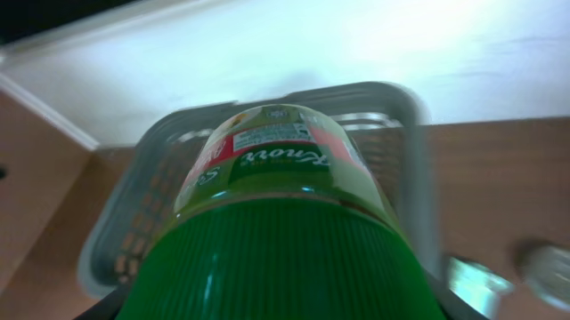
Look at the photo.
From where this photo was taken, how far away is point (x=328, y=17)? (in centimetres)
Maybe 48.8 cm.
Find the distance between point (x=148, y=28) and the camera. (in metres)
Estimated at 0.579 m.
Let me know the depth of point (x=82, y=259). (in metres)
0.393 m.
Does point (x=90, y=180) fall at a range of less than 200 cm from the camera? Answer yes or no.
yes
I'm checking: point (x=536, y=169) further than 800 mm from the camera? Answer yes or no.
no
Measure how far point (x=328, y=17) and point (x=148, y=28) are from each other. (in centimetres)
Somewhere around 36.1 cm.
